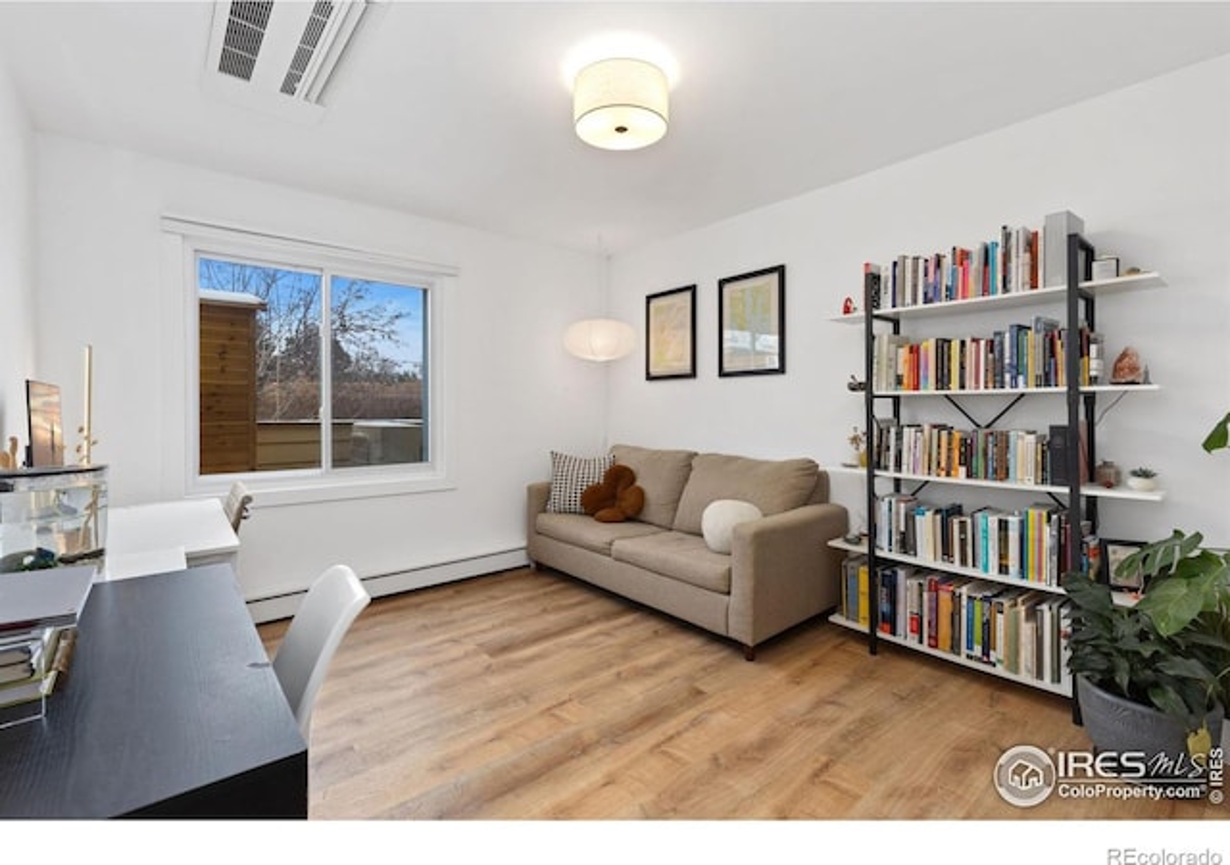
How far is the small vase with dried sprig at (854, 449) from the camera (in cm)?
307.8
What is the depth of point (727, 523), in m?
3.01
